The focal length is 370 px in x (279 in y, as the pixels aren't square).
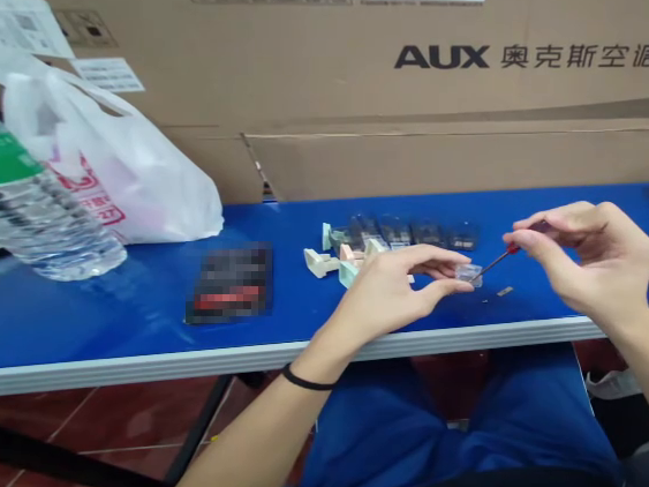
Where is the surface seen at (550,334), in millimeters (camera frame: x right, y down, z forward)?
(225, 125, 326)

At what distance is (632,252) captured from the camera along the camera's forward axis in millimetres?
186

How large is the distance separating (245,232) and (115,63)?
318 millimetres

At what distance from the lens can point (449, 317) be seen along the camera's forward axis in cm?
38.5

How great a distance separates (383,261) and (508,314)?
19.3 cm

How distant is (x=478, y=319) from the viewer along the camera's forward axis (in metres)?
0.381

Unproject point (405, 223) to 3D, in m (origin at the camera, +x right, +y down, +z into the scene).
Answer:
(0.109, -0.038, 0.509)

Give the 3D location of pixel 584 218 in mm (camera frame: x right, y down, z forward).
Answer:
(161, -23, 197)

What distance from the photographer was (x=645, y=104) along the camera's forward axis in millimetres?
482

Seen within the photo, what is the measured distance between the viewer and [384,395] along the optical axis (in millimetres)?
521

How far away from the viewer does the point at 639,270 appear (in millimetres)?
189

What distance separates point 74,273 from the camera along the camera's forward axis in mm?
636

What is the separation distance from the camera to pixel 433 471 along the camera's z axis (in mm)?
405

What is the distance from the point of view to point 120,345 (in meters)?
0.669
